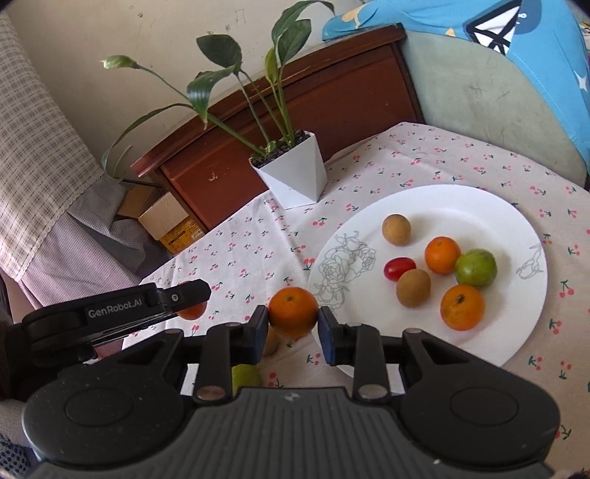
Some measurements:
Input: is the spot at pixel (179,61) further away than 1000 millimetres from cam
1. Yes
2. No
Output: 2
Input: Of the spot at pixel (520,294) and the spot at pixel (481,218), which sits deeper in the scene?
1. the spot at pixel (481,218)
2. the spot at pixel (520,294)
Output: 1
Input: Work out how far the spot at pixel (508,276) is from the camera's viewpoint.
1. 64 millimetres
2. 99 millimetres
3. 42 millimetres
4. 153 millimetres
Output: 4
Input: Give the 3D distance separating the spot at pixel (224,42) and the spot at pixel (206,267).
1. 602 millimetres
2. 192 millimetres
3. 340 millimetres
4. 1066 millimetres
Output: 3
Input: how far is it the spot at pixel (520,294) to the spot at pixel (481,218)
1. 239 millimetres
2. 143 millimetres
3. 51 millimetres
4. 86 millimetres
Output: 4
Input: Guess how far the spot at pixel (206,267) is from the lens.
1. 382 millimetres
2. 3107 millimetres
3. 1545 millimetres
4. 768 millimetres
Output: 1
